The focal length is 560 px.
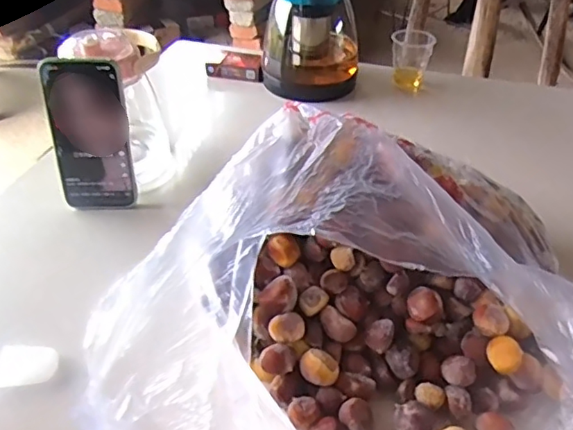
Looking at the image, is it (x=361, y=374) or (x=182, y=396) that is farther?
(x=361, y=374)

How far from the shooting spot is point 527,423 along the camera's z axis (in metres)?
0.417

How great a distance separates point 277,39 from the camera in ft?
2.788

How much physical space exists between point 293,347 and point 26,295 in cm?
27.1

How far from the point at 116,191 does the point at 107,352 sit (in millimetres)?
335

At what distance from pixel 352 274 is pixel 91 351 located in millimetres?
221

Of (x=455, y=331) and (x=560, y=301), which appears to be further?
(x=455, y=331)

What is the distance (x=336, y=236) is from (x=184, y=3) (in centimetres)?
216.0

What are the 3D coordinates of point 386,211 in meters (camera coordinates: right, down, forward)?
(0.066, -0.003, 0.369)

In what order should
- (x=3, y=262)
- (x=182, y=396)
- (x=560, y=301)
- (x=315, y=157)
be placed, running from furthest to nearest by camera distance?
(x=3, y=262) > (x=315, y=157) > (x=182, y=396) > (x=560, y=301)

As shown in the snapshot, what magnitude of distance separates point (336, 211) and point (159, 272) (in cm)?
11.9

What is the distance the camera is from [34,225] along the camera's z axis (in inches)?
23.69

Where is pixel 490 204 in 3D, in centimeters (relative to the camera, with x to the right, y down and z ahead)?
(17.3, -0.9, 47.4)

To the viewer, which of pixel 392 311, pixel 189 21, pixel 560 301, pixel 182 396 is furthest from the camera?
pixel 189 21

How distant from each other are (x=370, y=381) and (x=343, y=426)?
4.1 cm

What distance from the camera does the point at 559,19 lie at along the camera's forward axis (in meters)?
1.364

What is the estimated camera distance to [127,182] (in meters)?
0.612

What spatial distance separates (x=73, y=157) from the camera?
59.6cm

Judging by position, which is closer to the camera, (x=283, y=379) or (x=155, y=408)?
(x=155, y=408)

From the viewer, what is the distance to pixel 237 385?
411 mm

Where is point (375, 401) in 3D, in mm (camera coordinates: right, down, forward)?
(70, 146, 436)

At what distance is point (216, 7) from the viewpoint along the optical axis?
2.295 meters

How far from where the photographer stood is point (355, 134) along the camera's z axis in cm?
44.0
